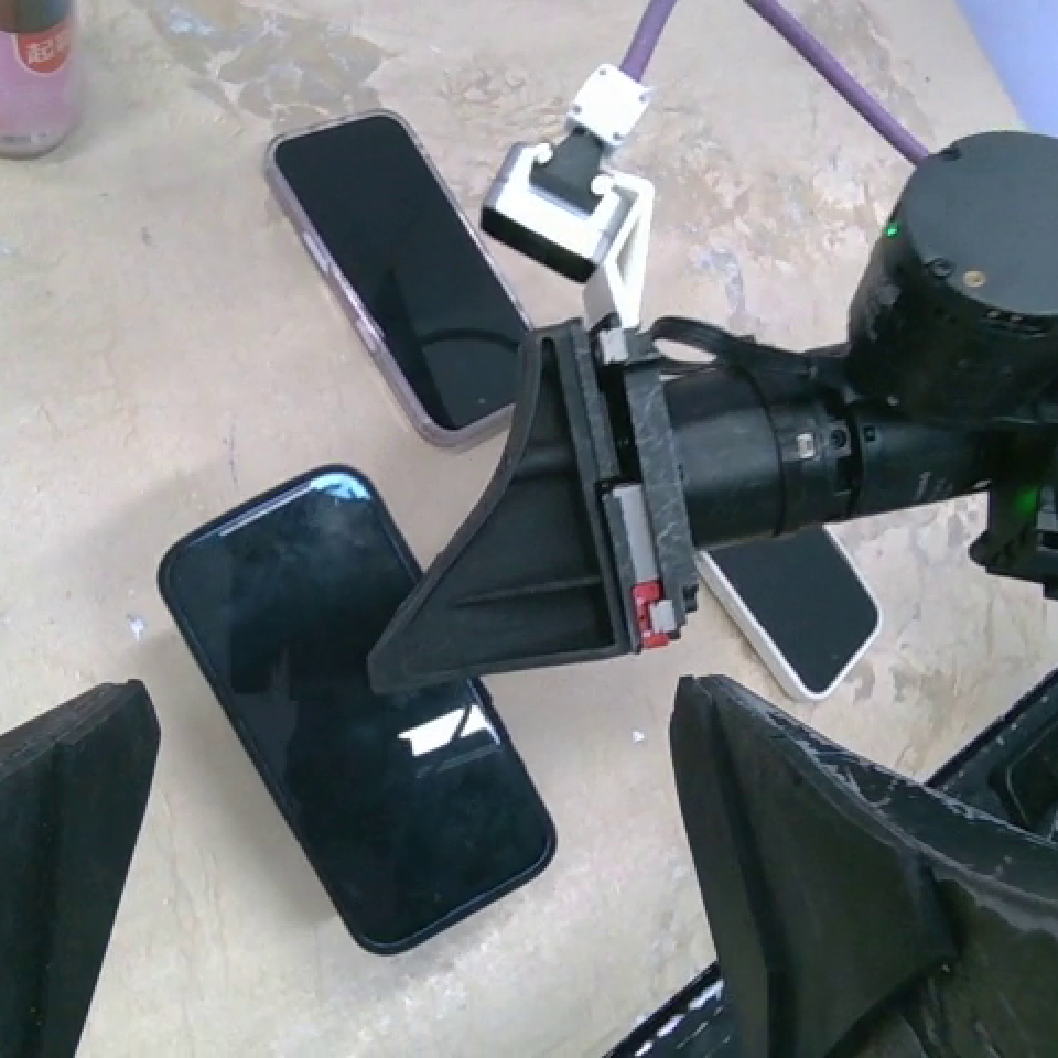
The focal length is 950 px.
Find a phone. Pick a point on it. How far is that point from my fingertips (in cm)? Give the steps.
Where the fingertips would meet: pixel (416, 698), depth ≈ 14.8 cm
Phone: pixel (395, 776), depth ≈ 30.5 cm
Ahead = object depth − fingertip depth = 30.5 − 14.8 = 15.7 cm
Right of the fingertips ≈ -1.5 cm
Down from the fingertips ≈ 5.2 cm
Straight-line distance = √(ahead² + right² + down²) = √(15.7² + (-1.5)² + 5.2²) = 16.6 cm
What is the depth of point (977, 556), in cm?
30.1
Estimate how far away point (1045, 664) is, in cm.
52.9
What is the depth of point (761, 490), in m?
0.280
